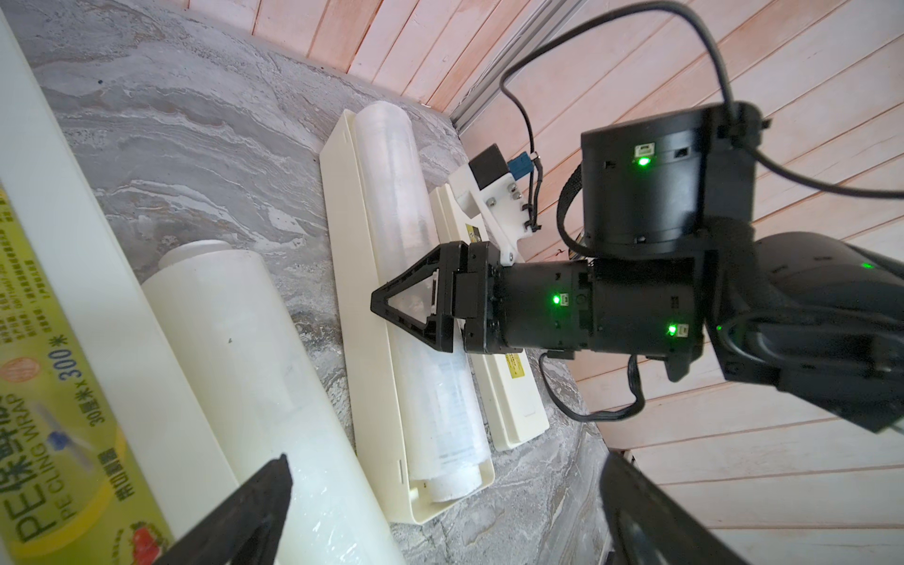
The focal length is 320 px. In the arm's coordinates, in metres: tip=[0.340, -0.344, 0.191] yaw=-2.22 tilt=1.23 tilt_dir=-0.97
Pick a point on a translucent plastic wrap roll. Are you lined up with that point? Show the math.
Translucent plastic wrap roll: pixel (447, 448)
Spot straight below the gripper: (262, 505)
Error right in the picture ≈ 0.089 m
Error up in the picture ≈ 0.031 m
Picture right, in the arm's axes = (cos(yaw), sin(yaw)) = (cos(-2.22), sin(-2.22)) = (-0.605, -0.797)
Picture up, in the arm's axes = (-sin(yaw), cos(yaw)) = (0.797, -0.605)
Move = error right · picture right + error up · picture up = 0.089 · (-0.605, -0.797) + 0.031 · (0.797, -0.605) = (-0.029, -0.090) m
New position = tip + move = (0.340, -0.344) + (-0.029, -0.090) = (0.311, -0.434) m
Distance to move = √((-0.029)² + (-0.090)²) = 0.095 m
Lined up (within 0.02 m)? 0.095 ≥ 0.02, so no
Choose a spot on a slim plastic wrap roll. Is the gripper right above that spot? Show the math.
Slim plastic wrap roll: pixel (212, 295)
Spot straight below the gripper: (262, 505)
Error right in the picture ≈ -0.073 m
Error up in the picture ≈ 0.081 m
Picture right, in the arm's axes = (cos(yaw), sin(yaw)) = (cos(-2.22), sin(-2.22)) = (-0.605, -0.797)
Picture up, in the arm's axes = (-sin(yaw), cos(yaw)) = (0.797, -0.605)
Move = error right · picture right + error up · picture up = -0.073 · (-0.605, -0.797) + 0.081 · (0.797, -0.605) = (0.109, 0.009) m
New position = tip + move = (0.340, -0.344) + (0.109, 0.009) = (0.449, -0.335) m
Distance to move = √(0.109² + 0.009²) = 0.109 m
Lined up (within 0.02 m)? 0.109 ≥ 0.02, so no
